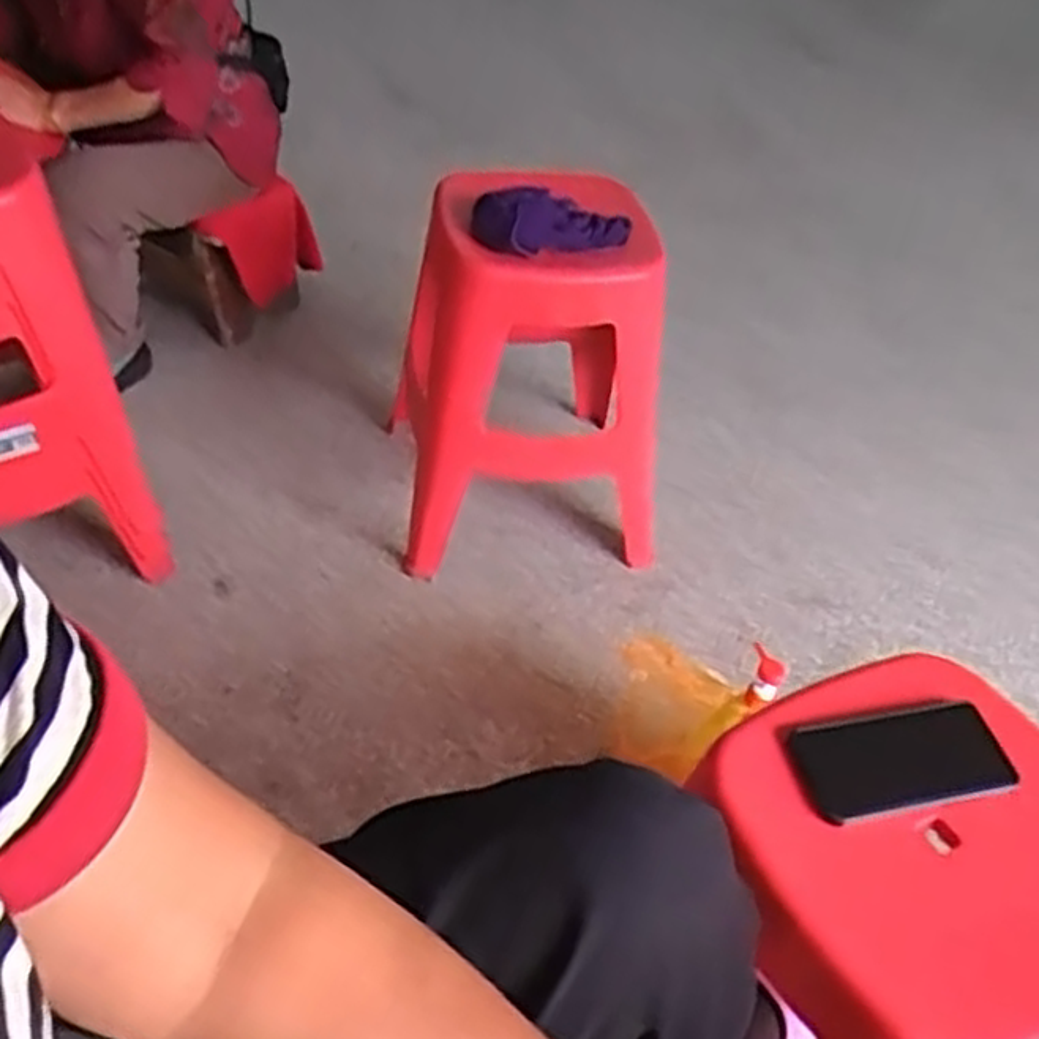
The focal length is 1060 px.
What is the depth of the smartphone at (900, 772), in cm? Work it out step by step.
Edge pixels: (797, 780), (996, 738)
Real span across the line of sight ≈ 15.0 cm
Apparent span = sqrt((996 - 797)^2 + (780 - 738)^2) = 203 px
Depth = focal length * real span / apparent span = 1060 * 15.0 / 203 = 78.3 cm
